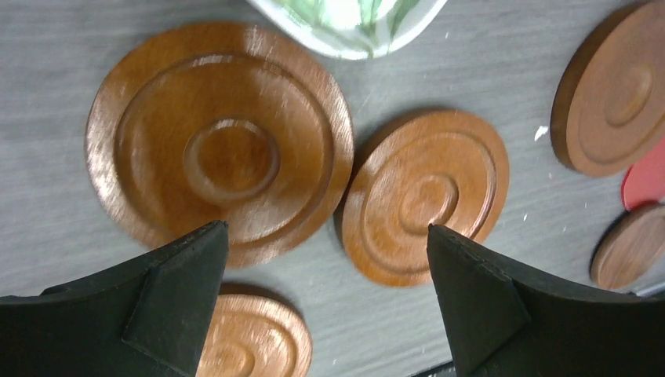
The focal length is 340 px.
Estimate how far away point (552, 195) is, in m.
0.241
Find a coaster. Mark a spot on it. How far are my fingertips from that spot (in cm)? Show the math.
Where the fingertips would meet: at (326, 231), depth ≈ 14.9 cm
Coaster: at (220, 133), depth ≈ 14.2 cm
Forward = object depth - fingertip depth = 14.2 - 14.9 = -0.7 cm
Right of the fingertips ≈ -4.5 cm
Down from the fingertips ≈ -4.2 cm
Total distance = √(forward² + right² + down²) = √((-0.7)² + (-4.5)² + (-4.2)²) = 6.2 cm
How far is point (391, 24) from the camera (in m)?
0.143
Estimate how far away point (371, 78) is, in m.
0.162
